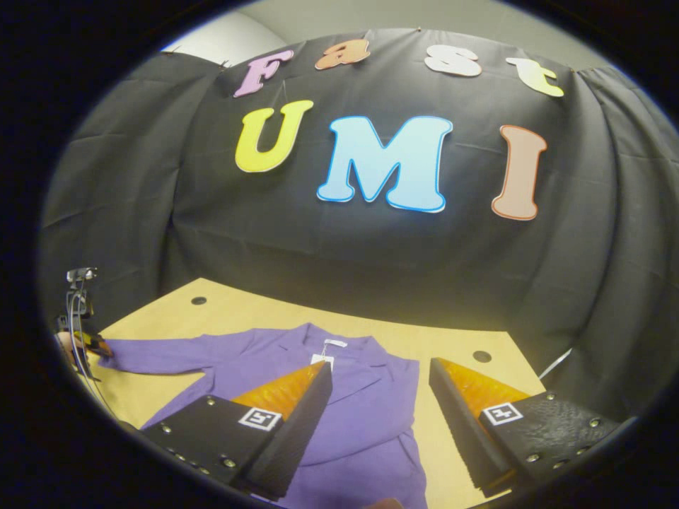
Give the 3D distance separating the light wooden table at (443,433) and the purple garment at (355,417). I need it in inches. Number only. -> 5.8
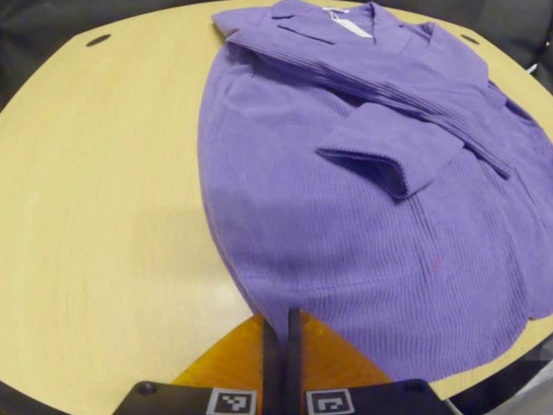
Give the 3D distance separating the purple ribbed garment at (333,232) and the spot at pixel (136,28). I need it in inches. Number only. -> 23.4
